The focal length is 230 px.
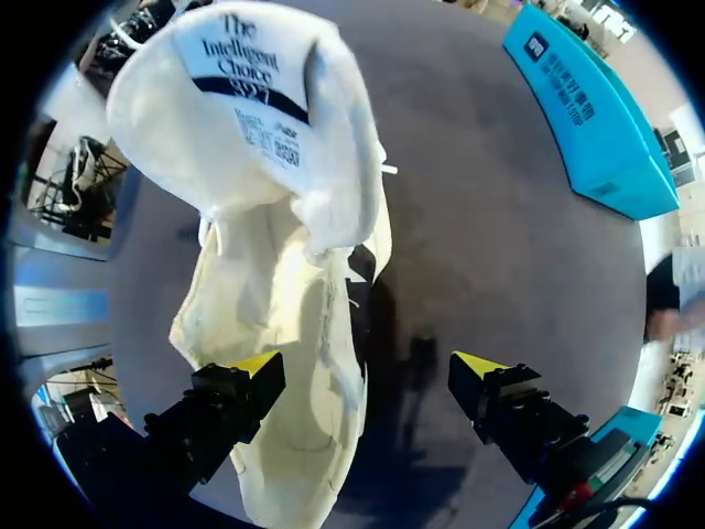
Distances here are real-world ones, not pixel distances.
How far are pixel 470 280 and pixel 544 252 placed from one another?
10.2cm

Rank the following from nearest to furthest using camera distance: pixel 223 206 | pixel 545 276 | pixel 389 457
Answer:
pixel 223 206 → pixel 389 457 → pixel 545 276

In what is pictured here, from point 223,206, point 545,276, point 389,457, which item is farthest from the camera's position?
point 545,276

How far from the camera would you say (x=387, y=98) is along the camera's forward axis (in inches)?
7.85

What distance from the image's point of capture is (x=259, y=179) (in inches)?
3.28

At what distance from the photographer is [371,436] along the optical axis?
171 mm

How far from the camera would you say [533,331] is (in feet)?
0.609

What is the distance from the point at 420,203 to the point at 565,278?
0.192 meters

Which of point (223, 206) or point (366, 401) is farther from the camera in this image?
point (366, 401)

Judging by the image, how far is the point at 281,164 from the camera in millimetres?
71

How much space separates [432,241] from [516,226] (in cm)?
9.6

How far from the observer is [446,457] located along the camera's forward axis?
0.559 ft

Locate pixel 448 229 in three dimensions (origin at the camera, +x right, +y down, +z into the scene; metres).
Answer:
(0.070, -0.035, 0.189)

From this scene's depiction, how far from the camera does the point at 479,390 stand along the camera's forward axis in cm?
7.2

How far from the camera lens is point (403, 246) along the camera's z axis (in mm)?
186

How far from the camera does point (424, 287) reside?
0.184m

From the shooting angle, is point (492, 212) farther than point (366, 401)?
Yes

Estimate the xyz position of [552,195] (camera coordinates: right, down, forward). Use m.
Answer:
(0.220, -0.090, 0.200)

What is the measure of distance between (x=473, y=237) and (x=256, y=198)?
174 mm

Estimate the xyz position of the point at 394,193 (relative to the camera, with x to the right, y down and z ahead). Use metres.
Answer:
(0.023, -0.066, 0.189)

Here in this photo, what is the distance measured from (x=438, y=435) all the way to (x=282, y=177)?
0.236 meters

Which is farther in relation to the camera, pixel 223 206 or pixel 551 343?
pixel 551 343
